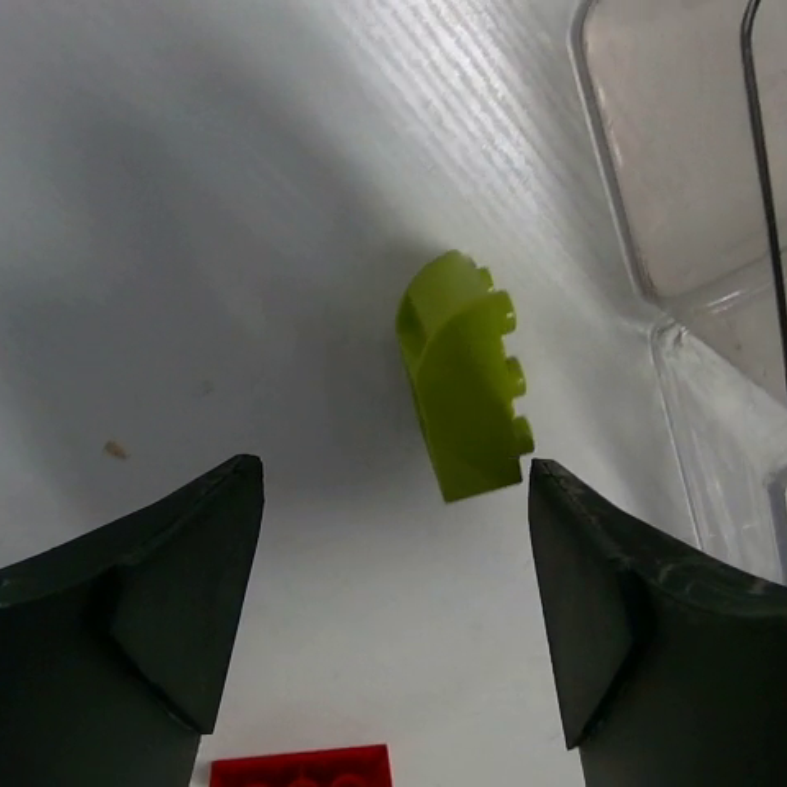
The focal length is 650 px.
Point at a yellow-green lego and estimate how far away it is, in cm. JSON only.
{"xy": [454, 320], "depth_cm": 13.0}
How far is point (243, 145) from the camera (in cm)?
13.5
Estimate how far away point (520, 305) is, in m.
0.16
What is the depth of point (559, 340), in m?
0.17
